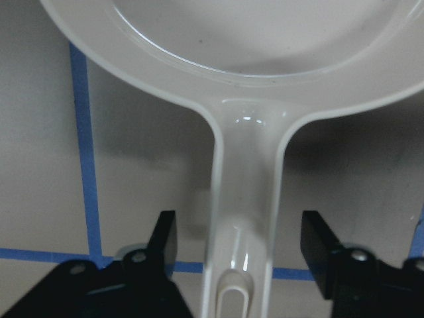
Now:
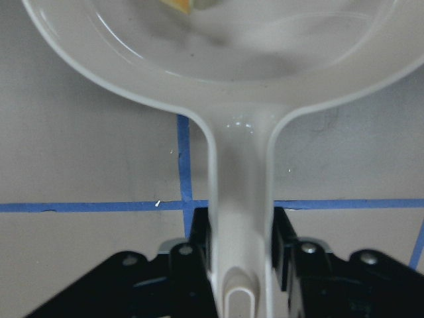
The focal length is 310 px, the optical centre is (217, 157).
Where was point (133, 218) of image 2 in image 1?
hidden
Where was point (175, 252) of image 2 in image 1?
on the gripper
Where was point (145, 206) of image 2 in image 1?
hidden
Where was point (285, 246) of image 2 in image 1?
on the gripper
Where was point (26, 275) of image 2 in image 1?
out of view
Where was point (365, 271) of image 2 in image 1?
on the gripper
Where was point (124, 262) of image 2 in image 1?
on the gripper
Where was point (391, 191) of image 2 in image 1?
out of view
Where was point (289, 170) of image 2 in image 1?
out of view
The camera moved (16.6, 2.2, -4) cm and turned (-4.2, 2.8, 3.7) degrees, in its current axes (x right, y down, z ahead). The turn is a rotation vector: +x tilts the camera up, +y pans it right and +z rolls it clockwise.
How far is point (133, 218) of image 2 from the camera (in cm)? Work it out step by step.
Same point in image 1: hidden, so can't triangulate
Depth ≈ 28.8 cm
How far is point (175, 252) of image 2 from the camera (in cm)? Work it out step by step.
Same point in image 1: it moves with the camera, so can't triangulate
Depth ≈ 10.5 cm
